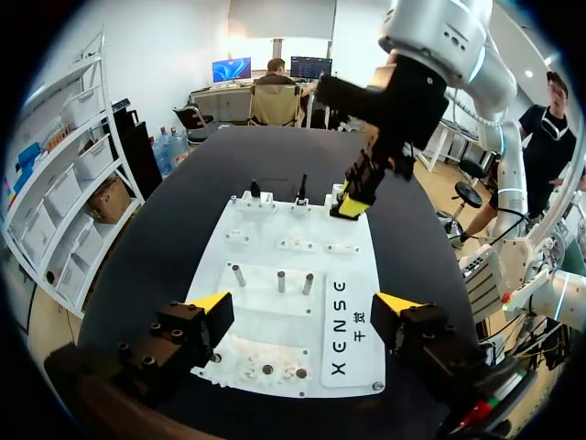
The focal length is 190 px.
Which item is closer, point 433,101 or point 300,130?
point 433,101

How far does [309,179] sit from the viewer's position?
42.1cm

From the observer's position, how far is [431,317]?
0.204 ft

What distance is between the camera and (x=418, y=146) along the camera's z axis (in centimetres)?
13.8

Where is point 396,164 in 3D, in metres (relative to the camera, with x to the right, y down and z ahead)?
(0.078, -0.049, 0.141)

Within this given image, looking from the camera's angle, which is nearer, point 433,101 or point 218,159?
point 433,101

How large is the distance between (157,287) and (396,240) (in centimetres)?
39.5

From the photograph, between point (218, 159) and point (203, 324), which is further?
point (218, 159)

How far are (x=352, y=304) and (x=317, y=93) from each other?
23.3 centimetres

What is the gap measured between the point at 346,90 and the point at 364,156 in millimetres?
85

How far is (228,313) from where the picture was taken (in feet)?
0.323

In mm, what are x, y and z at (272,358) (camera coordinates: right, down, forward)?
(-31, 142, 166)

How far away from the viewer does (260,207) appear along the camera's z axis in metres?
0.320

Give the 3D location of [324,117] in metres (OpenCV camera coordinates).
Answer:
(0.317, -1.488, 2.397)

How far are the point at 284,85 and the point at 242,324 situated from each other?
1869mm

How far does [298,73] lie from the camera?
2086mm

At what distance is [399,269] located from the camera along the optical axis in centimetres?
26.7

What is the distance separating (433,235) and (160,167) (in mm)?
2146

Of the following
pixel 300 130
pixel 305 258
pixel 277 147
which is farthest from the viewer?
pixel 300 130

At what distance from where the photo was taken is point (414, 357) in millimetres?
55

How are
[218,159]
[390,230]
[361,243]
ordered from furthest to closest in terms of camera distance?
[218,159], [390,230], [361,243]

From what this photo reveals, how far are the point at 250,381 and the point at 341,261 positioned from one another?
19.8 cm

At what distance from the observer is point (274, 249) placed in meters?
0.276
